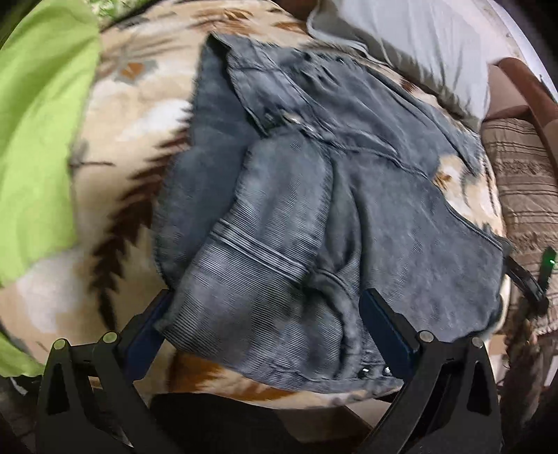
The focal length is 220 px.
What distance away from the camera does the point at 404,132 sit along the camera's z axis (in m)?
0.239

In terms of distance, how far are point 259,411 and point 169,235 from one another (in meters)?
0.167

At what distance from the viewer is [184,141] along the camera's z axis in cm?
15.4

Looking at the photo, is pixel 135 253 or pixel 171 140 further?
pixel 171 140

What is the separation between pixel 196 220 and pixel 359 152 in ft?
0.529

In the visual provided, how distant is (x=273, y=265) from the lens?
133mm

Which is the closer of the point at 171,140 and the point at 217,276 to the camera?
the point at 217,276

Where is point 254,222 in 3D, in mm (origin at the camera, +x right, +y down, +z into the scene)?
(-9, -4, 138)

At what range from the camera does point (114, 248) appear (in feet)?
0.395

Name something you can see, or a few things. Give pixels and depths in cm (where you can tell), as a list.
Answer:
- lime green cloth [38, 147]
- grey denim pants [348, 195]: 15.8 cm

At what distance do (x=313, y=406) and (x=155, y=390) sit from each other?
0.140 meters

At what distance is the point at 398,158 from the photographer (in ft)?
0.648

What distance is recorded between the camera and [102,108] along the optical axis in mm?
144

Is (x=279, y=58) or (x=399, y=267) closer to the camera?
(x=399, y=267)

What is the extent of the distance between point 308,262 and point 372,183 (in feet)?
0.332

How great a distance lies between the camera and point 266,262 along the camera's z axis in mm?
132

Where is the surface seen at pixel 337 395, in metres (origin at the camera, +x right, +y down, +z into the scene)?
(0.065, 0.154, 0.148)

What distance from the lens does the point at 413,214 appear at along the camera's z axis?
0.614 feet
